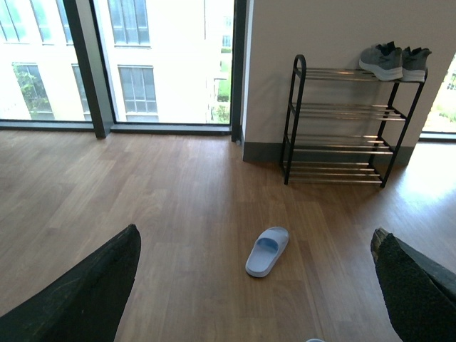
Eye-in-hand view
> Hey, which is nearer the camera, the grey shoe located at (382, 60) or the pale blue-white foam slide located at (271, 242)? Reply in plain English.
The grey shoe located at (382, 60) and the pale blue-white foam slide located at (271, 242) differ in depth, and the closer of them is the pale blue-white foam slide.
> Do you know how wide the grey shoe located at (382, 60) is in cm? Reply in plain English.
The span of the grey shoe located at (382, 60) from edge to edge is 16.7 centimetres.
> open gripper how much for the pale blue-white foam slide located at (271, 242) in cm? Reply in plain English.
The pale blue-white foam slide located at (271, 242) is approximately 8.1 centimetres in width.
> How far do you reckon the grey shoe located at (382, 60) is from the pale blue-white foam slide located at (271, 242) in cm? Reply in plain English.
The estimated distance from the pale blue-white foam slide located at (271, 242) to the grey shoe located at (382, 60) is 77.9 centimetres.
